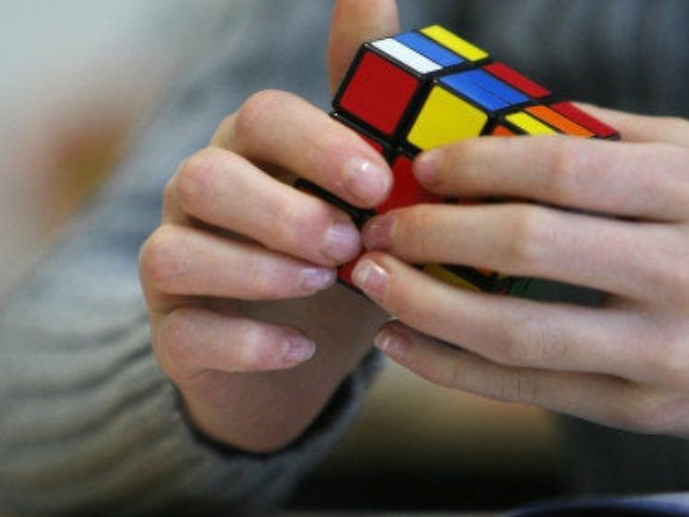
To fit around the rubik's cube seen at (442,114), the fingers should spread 5.8 centimeters.
